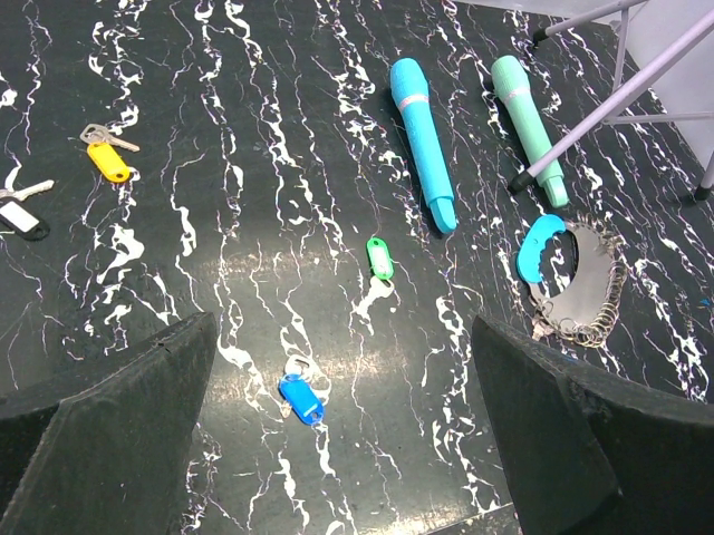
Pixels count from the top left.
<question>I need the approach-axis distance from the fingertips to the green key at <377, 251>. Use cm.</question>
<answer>22.7 centimetres</answer>
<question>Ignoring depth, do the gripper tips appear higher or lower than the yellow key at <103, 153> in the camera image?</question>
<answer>lower</answer>
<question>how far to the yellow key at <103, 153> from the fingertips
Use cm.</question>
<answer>37.7 centimetres</answer>
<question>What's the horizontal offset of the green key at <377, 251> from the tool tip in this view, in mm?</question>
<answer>right: 31 millimetres</answer>
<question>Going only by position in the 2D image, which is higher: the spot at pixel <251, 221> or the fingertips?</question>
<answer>the spot at pixel <251, 221></answer>
